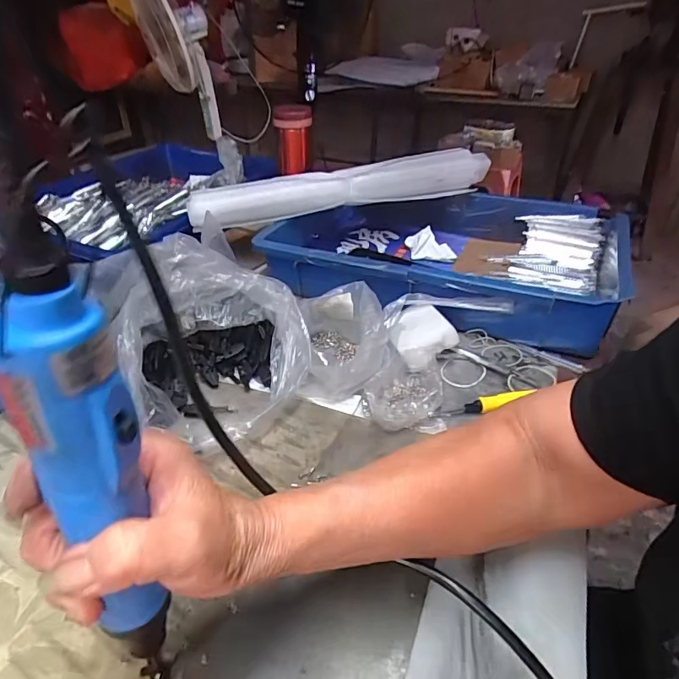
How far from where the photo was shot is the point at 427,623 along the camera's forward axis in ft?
0.95

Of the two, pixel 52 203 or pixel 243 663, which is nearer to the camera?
pixel 243 663

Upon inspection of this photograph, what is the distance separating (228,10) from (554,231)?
1570mm

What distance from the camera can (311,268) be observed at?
1.889 ft

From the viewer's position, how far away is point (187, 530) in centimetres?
18.6

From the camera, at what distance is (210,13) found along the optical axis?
1766 mm

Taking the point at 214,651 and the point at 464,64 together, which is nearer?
the point at 214,651

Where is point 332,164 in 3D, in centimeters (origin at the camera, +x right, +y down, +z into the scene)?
(-3.9, -90.6, 244.7)

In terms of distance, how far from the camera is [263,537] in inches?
8.90

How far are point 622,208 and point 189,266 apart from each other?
2029 mm

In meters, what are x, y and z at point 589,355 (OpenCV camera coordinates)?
(0.262, 0.016, 0.501)

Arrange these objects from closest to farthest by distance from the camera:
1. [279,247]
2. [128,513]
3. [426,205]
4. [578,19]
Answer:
[128,513] → [279,247] → [426,205] → [578,19]

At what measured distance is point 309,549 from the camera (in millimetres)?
239

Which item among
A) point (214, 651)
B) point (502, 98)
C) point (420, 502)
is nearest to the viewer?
point (420, 502)

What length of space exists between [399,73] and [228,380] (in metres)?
1.50

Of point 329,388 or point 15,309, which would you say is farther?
point 329,388

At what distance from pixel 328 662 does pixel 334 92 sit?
6.102 feet

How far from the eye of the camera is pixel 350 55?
1.64m

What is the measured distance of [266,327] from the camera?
0.52 m

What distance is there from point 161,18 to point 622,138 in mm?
1531

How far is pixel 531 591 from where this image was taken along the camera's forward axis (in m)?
0.30

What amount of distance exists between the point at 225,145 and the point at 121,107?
1996 millimetres

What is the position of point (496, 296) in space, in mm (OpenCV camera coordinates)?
(163, -45, 497)
